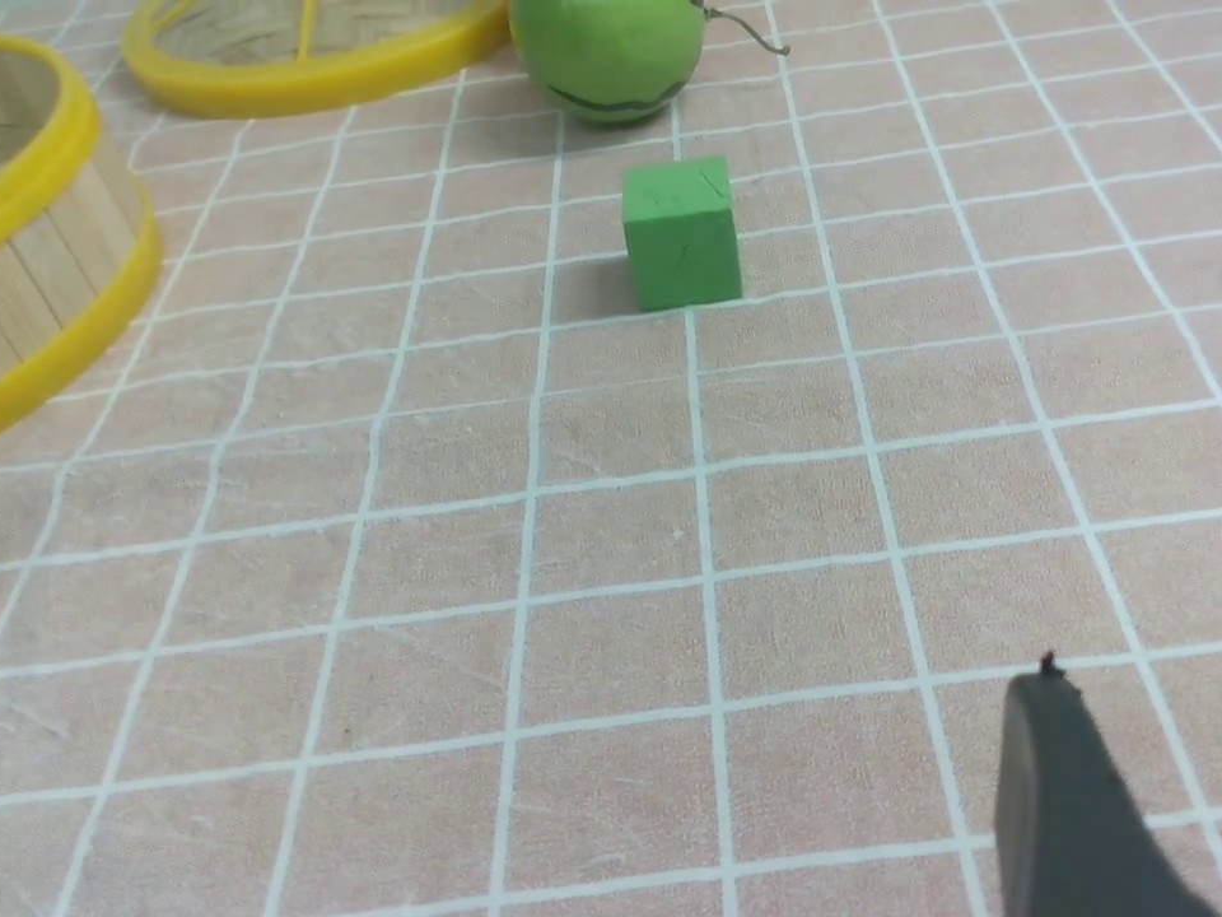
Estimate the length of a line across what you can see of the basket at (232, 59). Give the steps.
True span ~ 16.9 cm
Edges: (124, 59), (481, 59)
Span in pixels = 481 - 124 = 357 px
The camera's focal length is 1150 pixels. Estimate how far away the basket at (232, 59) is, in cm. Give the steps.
Distance = focal length * true span / span in pixels = 1150 * 16.9 / 357 = 54.4 cm
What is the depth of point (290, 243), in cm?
44.2
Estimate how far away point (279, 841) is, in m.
0.259
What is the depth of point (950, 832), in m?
0.237
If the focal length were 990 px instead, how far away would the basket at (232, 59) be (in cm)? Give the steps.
Distance = focal length * true span / span in pixels = 990 * 16.9 / 357 = 46.9 cm
